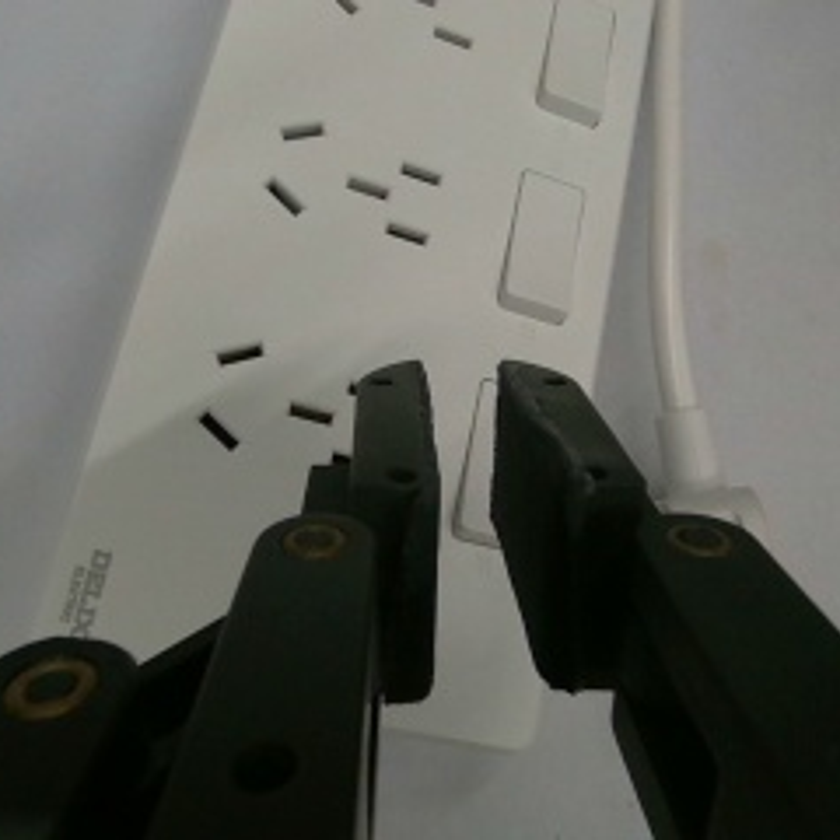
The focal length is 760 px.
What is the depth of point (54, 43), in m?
0.157
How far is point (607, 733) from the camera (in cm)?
16.1
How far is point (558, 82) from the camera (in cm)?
15.1
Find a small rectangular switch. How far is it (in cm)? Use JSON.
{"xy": [575, 61], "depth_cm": 15.3}
